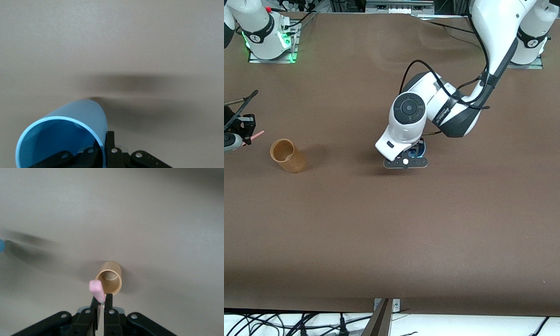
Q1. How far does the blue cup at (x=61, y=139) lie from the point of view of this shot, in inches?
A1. 7.7

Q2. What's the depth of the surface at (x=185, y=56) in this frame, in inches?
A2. 8.9

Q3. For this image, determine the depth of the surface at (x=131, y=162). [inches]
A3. 4.3

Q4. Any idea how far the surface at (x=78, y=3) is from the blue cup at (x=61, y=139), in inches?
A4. 7.5

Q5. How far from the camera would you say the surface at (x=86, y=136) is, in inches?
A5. 9.0

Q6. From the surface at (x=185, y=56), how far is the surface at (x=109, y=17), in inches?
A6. 5.2

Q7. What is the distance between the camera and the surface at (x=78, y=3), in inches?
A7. 8.2

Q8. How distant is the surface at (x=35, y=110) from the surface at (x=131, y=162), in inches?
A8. 7.9

